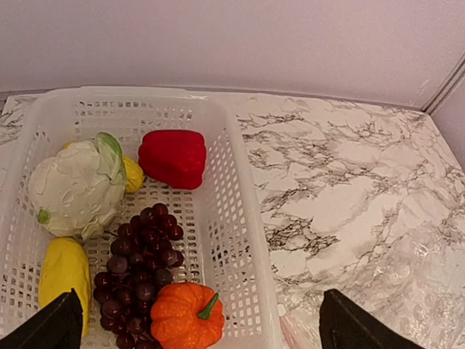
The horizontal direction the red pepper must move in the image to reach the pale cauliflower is left.
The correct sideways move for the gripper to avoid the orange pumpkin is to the right.
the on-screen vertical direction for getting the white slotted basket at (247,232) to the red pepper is up
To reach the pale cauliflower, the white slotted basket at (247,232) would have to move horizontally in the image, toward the left.
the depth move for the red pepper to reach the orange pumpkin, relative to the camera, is closer
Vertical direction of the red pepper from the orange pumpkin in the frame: up
